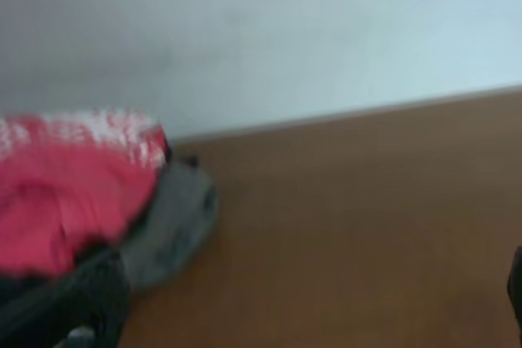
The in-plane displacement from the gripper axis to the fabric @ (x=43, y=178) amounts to 0.209 metres to the left and 0.090 metres down.
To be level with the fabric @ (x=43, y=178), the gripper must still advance 0.177 metres.
